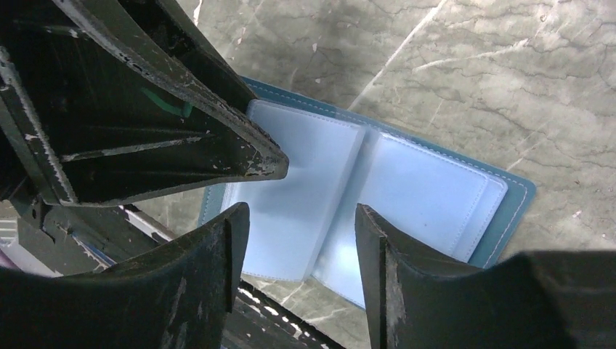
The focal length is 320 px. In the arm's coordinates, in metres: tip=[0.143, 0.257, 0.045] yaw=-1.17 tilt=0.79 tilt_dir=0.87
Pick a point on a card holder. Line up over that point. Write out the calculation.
Card holder: at (293, 201)
Where the gripper would land: (314, 204)
Gap right in the image ≈ -0.010 m
Gap up in the image ≈ 0.002 m
Image right, in the arm's axes = (cos(yaw), sin(yaw)) = (cos(-1.17), sin(-1.17)) = (0.390, -0.921)
Image up, in the arm's axes = (-sin(yaw), cos(yaw)) = (0.921, 0.390)
Move = gap right × image right + gap up × image up = -0.010 × (0.390, -0.921) + 0.002 × (0.921, 0.390) = (-0.002, 0.010) m
Goal = tip + move = (0.143, 0.257) + (-0.002, 0.010) = (0.141, 0.267) m
Length of the move = √((-0.002)² + 0.010²) = 0.010 m
Already lined up (within 0.02 m)? 0.010 < 0.02, so yes
